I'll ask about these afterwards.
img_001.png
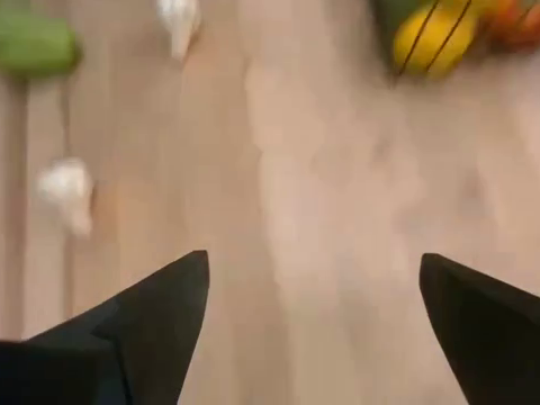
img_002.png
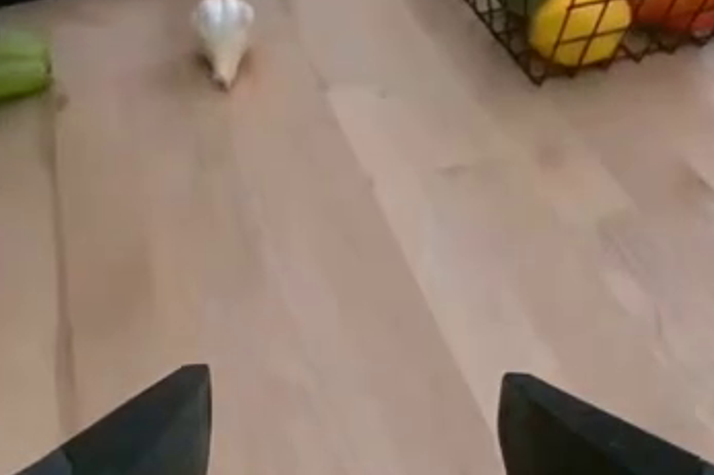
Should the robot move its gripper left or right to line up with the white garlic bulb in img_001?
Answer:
left
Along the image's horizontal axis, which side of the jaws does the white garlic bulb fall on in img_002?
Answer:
left
